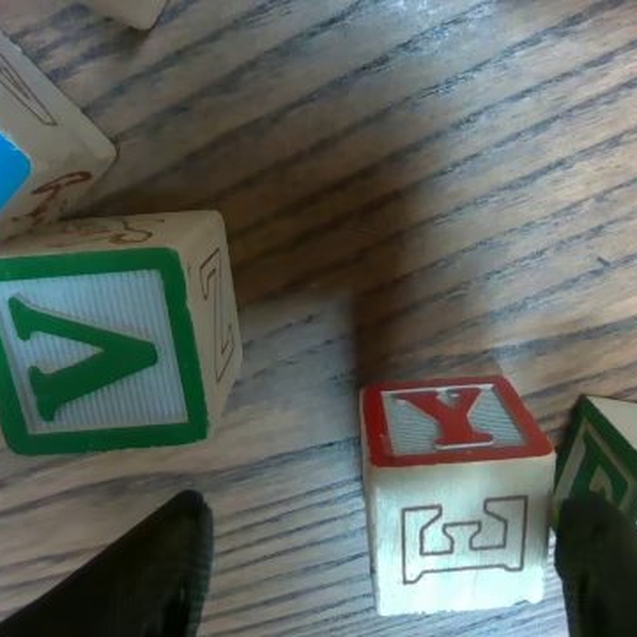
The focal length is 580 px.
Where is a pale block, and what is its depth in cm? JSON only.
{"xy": [457, 452], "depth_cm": 9.3}
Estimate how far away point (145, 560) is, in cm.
7.2
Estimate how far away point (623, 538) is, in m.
0.08
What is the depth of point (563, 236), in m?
0.11
